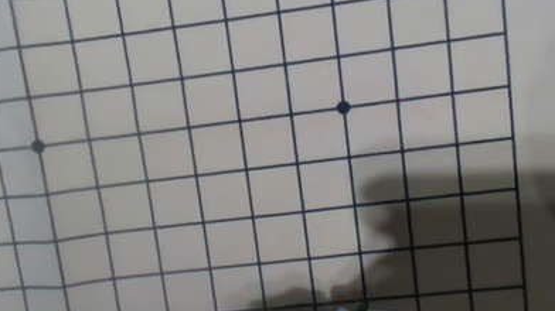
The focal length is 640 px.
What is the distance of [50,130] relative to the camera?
0.297m

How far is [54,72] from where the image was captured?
11.58 inches

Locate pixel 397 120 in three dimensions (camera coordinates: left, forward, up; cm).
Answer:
(-5.3, 29.0, 1.5)

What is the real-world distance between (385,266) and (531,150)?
0.082 metres

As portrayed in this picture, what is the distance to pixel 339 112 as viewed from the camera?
291mm

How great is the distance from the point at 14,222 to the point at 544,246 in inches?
9.72

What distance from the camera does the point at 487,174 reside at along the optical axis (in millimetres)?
291

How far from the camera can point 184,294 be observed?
0.304 meters

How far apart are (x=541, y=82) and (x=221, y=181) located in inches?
5.79

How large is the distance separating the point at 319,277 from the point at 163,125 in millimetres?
102

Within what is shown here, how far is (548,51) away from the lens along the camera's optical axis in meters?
0.284

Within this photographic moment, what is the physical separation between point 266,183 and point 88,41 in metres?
0.104

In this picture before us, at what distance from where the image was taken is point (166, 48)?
291mm

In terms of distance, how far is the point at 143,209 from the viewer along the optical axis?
11.81 inches

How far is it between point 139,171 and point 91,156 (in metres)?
0.024

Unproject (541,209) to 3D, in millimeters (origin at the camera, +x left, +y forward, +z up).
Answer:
(-118, 292, -25)

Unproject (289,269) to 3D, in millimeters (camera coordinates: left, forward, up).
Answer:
(-6, 300, -54)

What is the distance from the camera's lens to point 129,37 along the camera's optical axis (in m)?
0.291
